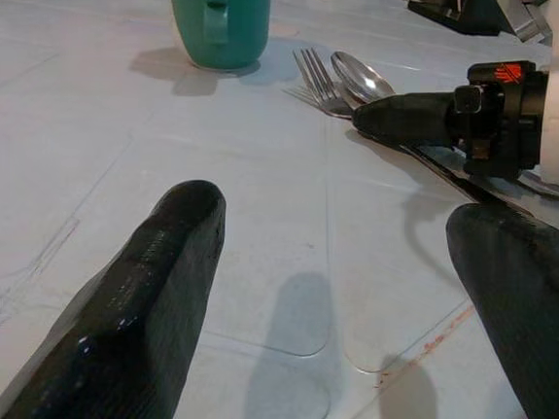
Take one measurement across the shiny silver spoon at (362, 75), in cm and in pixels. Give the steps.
True size ≈ 2.2 cm
Opposite edges: (350, 90), (369, 67)
Apparent size = √((369 − 350)² + (90 − 67)²) = 30 px
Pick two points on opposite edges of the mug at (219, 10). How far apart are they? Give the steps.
True size ≈ 6.9 cm
Opposite edges: (173, 10), (268, 10)
Apparent size = 268 − 173 = 95 px
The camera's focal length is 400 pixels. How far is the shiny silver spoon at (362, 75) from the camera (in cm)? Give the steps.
Depth = focal length × true size / apparent size = 400 × 2.2 / 30 = 29.3 cm
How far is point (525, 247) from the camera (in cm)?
7.4
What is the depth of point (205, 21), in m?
0.266
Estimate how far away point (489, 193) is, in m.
0.215
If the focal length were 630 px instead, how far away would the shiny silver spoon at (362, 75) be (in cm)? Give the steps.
Depth = focal length × true size / apparent size = 630 × 2.2 / 30 = 46.2 cm
